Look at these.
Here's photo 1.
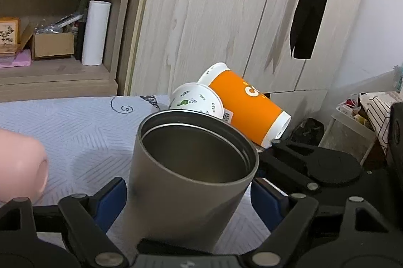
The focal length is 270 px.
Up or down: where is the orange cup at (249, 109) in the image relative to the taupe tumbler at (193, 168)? up
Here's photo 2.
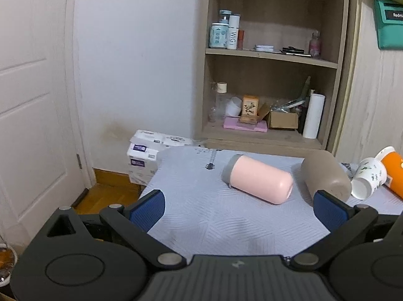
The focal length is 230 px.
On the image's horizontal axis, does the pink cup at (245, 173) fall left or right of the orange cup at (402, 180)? left
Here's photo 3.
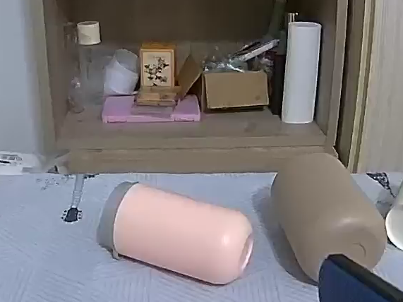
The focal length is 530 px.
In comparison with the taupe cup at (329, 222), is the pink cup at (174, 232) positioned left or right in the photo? left
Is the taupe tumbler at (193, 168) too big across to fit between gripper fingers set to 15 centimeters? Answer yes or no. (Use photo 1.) No
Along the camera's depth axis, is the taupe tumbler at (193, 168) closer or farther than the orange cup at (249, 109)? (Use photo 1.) closer
